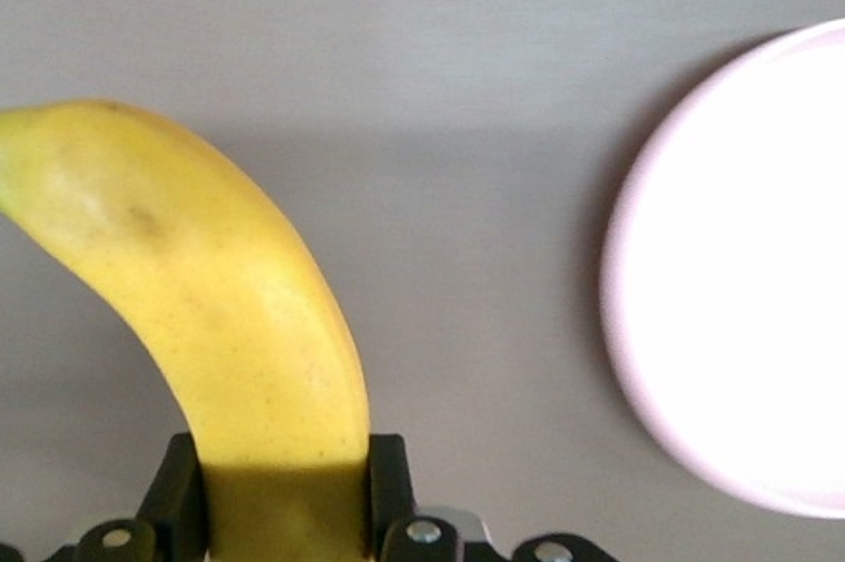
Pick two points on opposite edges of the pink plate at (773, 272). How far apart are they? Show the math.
Actual span ≈ 18.4 cm
Edge pixels: (772, 41), (772, 507)
Span in pixels = 507 - 41 = 466 px
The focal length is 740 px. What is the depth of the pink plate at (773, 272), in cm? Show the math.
Depth = focal length × actual span / span in pixels = 740 × 18.4 / 466 = 29.2 cm
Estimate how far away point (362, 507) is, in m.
0.144
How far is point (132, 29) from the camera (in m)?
0.297
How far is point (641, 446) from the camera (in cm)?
31.5
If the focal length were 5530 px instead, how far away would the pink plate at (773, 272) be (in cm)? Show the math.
Depth = focal length × actual span / span in pixels = 5530 × 18.4 / 466 = 218.4 cm
